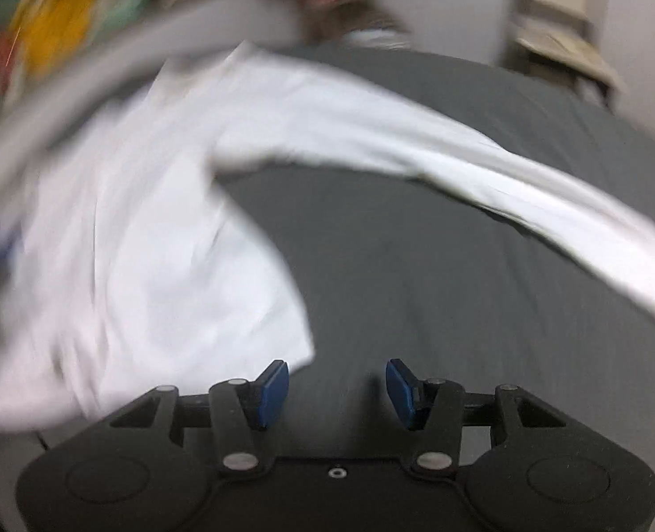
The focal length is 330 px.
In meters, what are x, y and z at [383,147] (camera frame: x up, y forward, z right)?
(0.127, 0.333, 0.058)

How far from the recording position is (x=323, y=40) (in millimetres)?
1334

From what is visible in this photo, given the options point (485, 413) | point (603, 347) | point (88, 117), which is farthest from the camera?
point (88, 117)

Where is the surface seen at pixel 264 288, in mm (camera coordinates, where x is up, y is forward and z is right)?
(-16, 243, -47)

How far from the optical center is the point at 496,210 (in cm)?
27.5

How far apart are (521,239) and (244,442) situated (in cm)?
28.9

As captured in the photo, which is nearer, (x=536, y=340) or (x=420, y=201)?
(x=536, y=340)

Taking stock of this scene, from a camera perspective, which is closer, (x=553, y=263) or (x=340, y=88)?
(x=553, y=263)

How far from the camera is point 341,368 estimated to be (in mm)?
210

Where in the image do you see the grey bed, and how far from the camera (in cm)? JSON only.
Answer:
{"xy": [421, 293], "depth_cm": 24.1}

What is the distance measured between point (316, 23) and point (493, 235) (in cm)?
156.8

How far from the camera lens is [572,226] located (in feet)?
0.845

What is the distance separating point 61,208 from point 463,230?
0.500 m

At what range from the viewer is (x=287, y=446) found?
180mm

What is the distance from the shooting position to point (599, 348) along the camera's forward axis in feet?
0.651

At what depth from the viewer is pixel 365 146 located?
337mm

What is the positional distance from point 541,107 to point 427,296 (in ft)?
1.375

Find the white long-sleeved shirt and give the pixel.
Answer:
[132, 248]

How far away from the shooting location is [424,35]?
128.9cm
